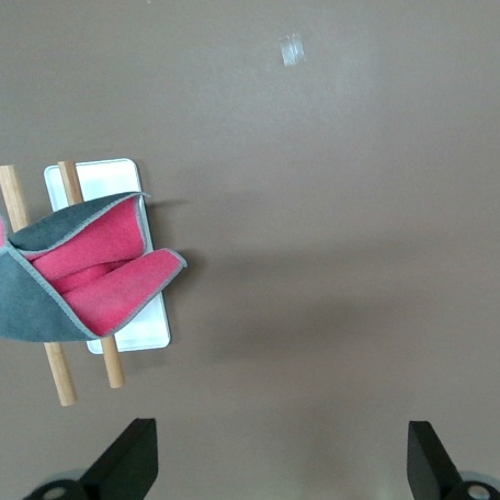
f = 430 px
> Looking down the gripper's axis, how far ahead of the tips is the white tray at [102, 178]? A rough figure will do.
Approx. 34 cm
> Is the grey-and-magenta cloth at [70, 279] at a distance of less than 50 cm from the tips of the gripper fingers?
Yes
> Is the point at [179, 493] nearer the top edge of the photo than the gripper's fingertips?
No
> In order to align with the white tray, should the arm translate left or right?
Left
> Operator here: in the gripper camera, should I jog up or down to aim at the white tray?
Up
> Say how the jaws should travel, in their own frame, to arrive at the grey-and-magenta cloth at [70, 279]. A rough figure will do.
Left 22 cm, then up 3 cm, then forward 24 cm
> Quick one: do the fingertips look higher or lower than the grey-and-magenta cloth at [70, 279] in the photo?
Lower
